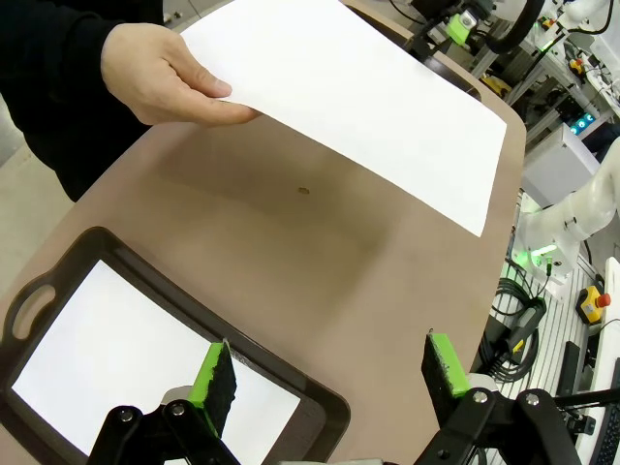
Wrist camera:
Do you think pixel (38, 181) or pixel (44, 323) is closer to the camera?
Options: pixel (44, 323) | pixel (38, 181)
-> pixel (44, 323)
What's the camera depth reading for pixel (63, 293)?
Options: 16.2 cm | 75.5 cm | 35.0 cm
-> 35.0 cm
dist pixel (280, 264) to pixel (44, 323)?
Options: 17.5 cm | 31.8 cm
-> 31.8 cm
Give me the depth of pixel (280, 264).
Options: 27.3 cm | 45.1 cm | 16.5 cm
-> 45.1 cm
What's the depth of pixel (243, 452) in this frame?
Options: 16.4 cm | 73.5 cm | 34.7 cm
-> 34.7 cm
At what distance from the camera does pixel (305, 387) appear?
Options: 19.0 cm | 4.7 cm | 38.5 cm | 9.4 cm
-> 38.5 cm
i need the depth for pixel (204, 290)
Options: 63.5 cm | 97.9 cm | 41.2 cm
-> 41.2 cm
